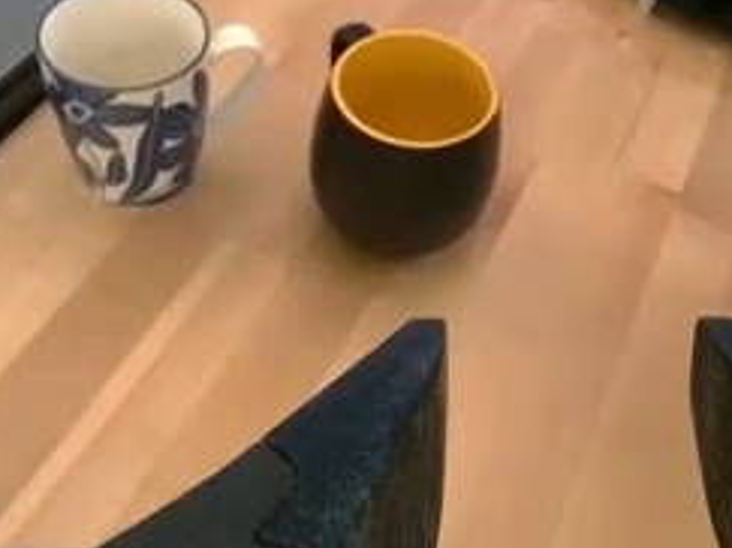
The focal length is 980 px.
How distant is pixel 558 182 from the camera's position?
0.628 metres

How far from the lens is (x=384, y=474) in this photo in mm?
71

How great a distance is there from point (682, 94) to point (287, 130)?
29.0 cm

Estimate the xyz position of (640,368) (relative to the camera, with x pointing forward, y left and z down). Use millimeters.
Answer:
(553, -158, 54)

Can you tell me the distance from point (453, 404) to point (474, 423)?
0.015 metres

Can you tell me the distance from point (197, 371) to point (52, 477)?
8.4 cm

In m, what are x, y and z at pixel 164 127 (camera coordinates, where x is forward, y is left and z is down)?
(0.518, 0.104, -0.077)

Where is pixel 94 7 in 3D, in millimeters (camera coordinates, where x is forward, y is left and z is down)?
(524, 142, -142)

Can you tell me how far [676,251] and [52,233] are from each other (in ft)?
1.223

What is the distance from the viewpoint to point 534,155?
0.640 meters

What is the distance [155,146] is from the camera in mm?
530

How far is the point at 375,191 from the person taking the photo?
511 mm

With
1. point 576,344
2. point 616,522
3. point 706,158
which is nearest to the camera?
point 616,522

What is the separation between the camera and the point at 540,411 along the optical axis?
533mm

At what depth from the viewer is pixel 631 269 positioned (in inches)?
23.34

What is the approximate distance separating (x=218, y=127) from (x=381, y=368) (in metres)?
0.552

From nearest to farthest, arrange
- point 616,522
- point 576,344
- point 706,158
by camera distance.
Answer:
1. point 616,522
2. point 576,344
3. point 706,158

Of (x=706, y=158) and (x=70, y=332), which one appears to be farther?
(x=706, y=158)

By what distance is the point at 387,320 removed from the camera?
1.828 feet

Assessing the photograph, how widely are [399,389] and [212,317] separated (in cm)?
46.9

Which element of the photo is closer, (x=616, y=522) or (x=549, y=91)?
(x=616, y=522)

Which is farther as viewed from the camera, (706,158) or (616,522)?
(706,158)

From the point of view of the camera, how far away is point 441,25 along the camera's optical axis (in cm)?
70.7
